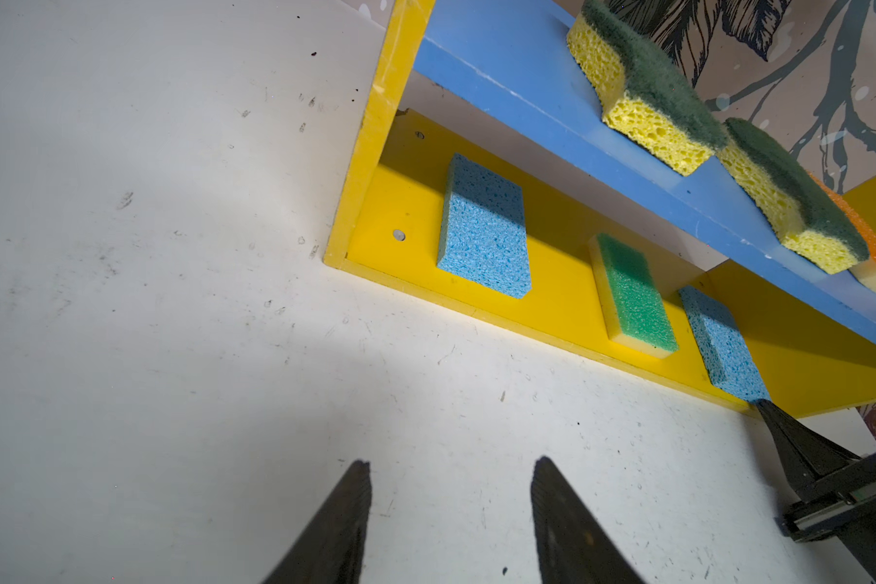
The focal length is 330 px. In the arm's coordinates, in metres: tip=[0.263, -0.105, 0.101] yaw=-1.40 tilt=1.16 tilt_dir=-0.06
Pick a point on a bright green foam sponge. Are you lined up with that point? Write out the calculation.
Bright green foam sponge: at (632, 302)
Going straight down, the gripper lands at: (358, 504)
Gap right in the picture: about 0.223 m
Gap up in the picture: about 0.154 m
Picture right, in the arm's axes = (cos(yaw), sin(yaw)) = (cos(-1.40), sin(-1.40)) = (0.170, -0.985)
Picture up, in the arm's axes = (-sin(yaw), cos(yaw)) = (0.985, 0.170)
Move = gap right * picture right + gap up * picture up = 0.223 * (0.170, -0.985) + 0.154 * (0.985, 0.170) = (0.190, -0.193) m
Target = tip + move = (0.263, -0.105) + (0.190, -0.193) = (0.453, -0.298) m
Length of the move = sqrt(0.190^2 + (-0.193)^2) = 0.271 m
Lined up (within 0.02 m)? 0.271 >= 0.02, so no
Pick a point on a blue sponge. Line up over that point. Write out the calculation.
Blue sponge: at (482, 241)
Going straight down, the gripper lands at: (358, 504)
Gap right in the picture: about 0.064 m
Gap up in the picture: about 0.165 m
Picture right, in the arm's axes = (cos(yaw), sin(yaw)) = (cos(-1.40), sin(-1.40)) = (0.170, -0.985)
Picture up, in the arm's axes = (-sin(yaw), cos(yaw)) = (0.985, 0.170)
Move = gap right * picture right + gap up * picture up = 0.064 * (0.170, -0.985) + 0.165 * (0.985, 0.170) = (0.173, -0.035) m
Target = tip + move = (0.263, -0.105) + (0.173, -0.035) = (0.436, -0.140) m
Length of the move = sqrt(0.173^2 + (-0.035)^2) = 0.177 m
Lined up before the move (within 0.02 m)? 0.177 >= 0.02, so no
